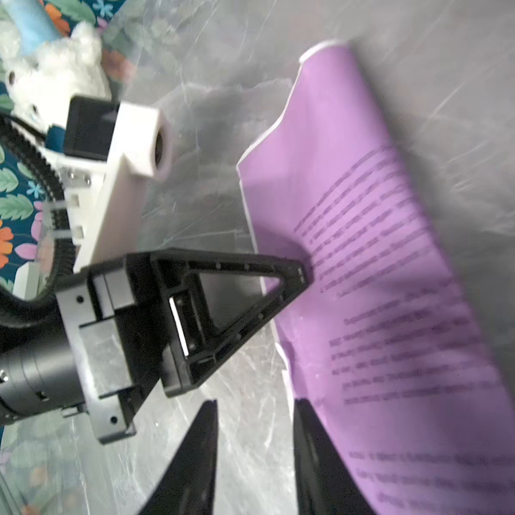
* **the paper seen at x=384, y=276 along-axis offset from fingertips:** 0.05 m
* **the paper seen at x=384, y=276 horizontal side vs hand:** right
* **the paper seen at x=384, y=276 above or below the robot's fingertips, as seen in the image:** above
